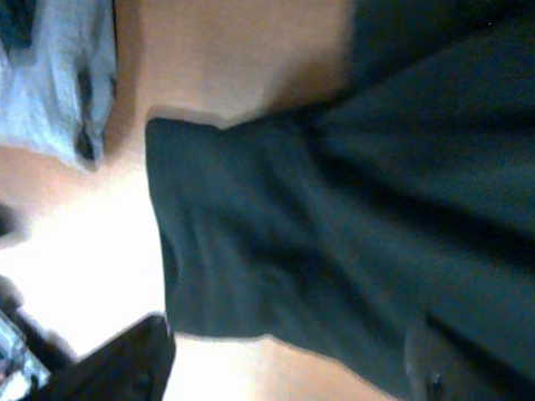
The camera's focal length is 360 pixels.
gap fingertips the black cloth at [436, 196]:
111 mm.
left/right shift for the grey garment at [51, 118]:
Left: 193 mm.
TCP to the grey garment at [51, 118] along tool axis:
219 mm.
